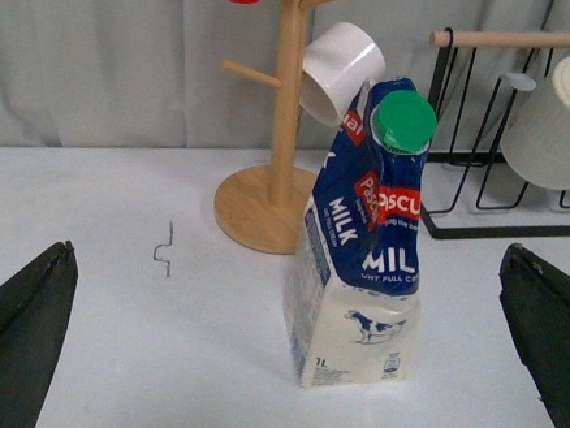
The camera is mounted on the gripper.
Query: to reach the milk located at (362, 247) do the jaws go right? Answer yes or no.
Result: Yes
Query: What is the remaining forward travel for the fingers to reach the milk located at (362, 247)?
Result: 134 millimeters
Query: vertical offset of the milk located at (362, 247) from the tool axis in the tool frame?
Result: Down by 121 millimeters
